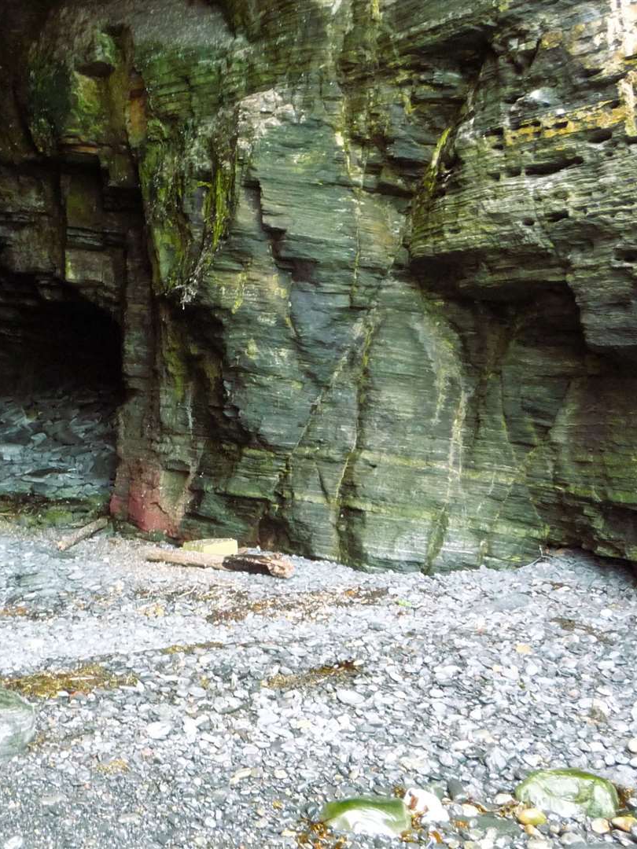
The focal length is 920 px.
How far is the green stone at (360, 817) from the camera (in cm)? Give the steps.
Opposite edges: (321, 811), (411, 819)
Physical size ≈ 36.7 cm
Size in pixels = √((411 − 321)² + (819 − 811)²) = 90 px
Depth = focal length × physical size / size in pixels = 920 × 36.7 / 90 = 375.2 cm
